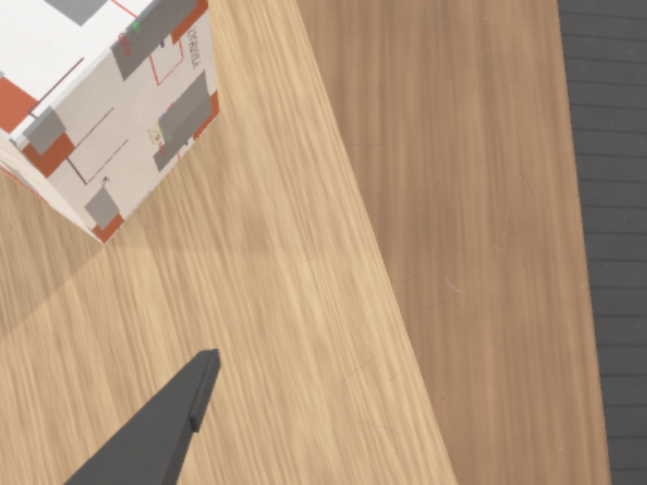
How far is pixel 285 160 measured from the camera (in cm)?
21.0

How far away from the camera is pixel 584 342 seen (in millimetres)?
206

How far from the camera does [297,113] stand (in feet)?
0.706

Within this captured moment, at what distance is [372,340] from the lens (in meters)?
0.198

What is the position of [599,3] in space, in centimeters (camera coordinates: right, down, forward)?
(47.6, -41.2, 107.0)

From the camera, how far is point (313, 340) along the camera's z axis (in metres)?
0.197

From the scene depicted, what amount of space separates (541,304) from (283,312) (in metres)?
0.085

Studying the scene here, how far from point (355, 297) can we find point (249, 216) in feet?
0.139

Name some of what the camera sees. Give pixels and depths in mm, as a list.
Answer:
- box (48, 36): 129 mm

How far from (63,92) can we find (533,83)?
166 millimetres

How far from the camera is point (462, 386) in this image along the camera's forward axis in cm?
19.8

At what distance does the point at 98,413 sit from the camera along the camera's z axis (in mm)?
185

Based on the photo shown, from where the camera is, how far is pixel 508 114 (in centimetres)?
22.4

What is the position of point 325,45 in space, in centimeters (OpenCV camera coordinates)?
(0.1, -6.9, 22.3)
